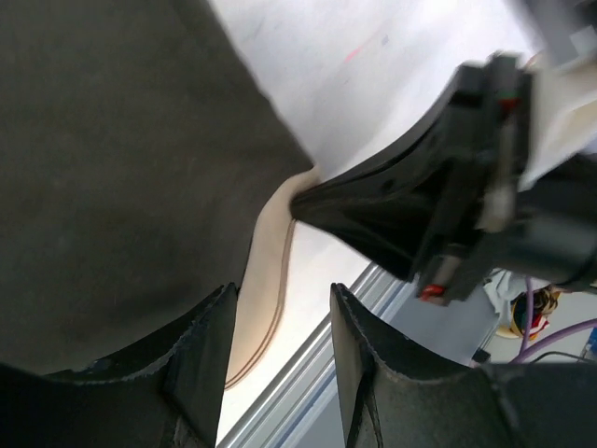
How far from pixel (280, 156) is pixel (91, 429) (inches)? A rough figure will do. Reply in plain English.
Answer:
Around 7 inches, point to point.
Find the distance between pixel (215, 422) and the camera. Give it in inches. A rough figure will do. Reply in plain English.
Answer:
4 inches or so.
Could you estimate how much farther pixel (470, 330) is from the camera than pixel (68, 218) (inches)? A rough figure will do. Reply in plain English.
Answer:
Roughly 20 inches.
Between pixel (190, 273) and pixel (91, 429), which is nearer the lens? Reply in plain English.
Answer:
Pixel (91, 429) is closest.
